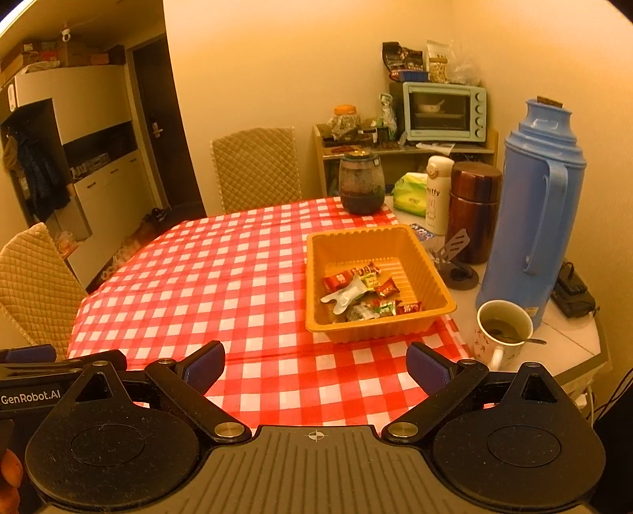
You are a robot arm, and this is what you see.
**From which side should air be blown at the blue thermos to move it toward the photo's middle, left or right? Return JSON.**
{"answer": "right"}

**If we keep only the pixel columns to the left of the dark jar's center, is the brown flask's center kept? Return JSON.**
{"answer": "no"}

